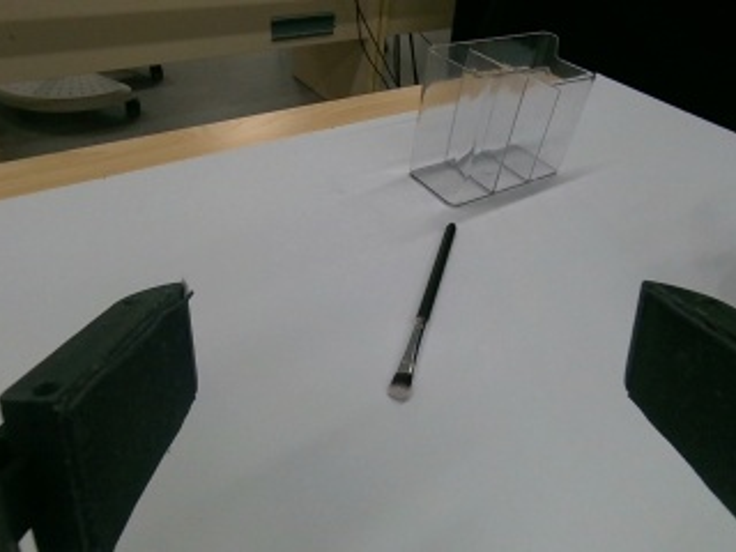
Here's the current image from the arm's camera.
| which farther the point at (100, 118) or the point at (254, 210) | point at (100, 118) |
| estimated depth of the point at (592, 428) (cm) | 24.5 |
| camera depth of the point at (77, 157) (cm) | 42.5 |
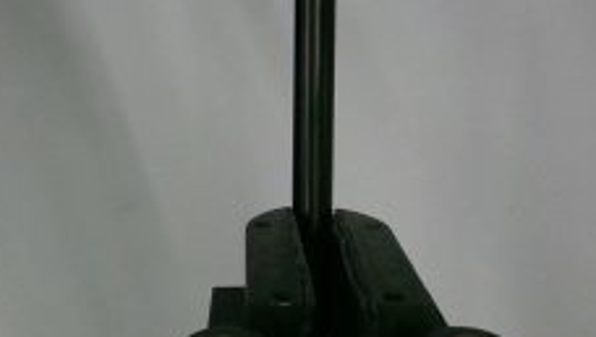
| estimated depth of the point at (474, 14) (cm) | 21.4 |
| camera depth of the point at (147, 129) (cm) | 21.0 |
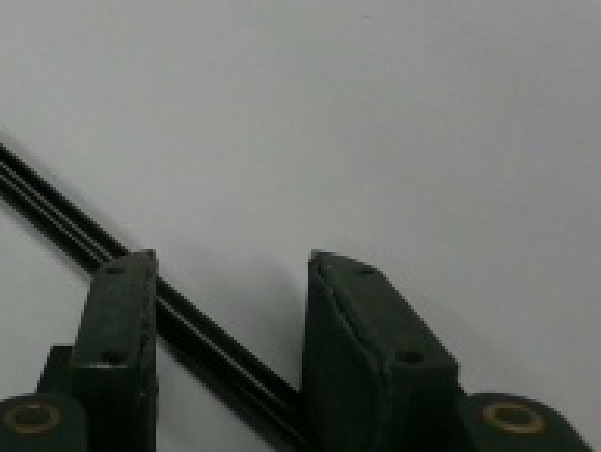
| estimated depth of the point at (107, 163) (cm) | 12.1 |
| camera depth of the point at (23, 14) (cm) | 12.9 |
